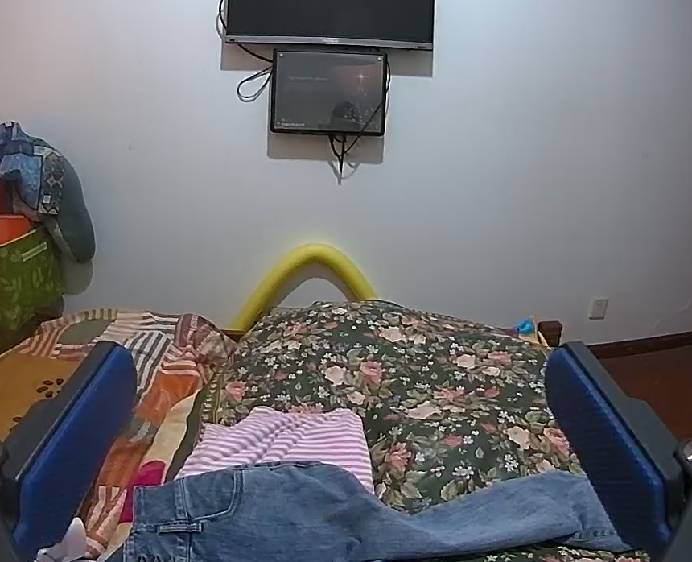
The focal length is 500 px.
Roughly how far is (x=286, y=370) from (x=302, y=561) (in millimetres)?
504

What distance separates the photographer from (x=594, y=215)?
191.1cm

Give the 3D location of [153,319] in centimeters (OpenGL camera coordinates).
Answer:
(-52.0, -11.5, -127.5)

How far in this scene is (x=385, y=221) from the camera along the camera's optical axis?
1.848m

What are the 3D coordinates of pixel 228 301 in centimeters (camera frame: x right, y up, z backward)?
(-45.5, -8.6, -189.9)

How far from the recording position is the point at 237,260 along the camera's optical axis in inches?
72.88

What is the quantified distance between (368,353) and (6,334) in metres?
1.247

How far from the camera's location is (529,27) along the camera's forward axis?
1.646 m

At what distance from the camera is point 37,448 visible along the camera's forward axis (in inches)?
3.00

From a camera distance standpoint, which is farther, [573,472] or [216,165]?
[216,165]

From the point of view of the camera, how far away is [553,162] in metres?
1.823

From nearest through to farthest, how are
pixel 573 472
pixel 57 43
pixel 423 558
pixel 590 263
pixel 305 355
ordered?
1. pixel 423 558
2. pixel 573 472
3. pixel 305 355
4. pixel 57 43
5. pixel 590 263

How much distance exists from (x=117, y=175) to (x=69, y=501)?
6.130 feet

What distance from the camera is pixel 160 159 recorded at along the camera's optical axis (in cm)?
170.7

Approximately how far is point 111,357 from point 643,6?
93.25 inches

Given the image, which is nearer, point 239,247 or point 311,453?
point 311,453

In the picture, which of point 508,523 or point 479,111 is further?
point 479,111

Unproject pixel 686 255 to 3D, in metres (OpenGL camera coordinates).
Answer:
(1.682, 0.061, -2.027)

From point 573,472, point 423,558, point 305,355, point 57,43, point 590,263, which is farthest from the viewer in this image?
point 590,263

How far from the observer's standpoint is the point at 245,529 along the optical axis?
0.498 m

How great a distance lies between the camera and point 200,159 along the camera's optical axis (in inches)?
67.75

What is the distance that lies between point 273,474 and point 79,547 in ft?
0.994

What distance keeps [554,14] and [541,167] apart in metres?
0.629
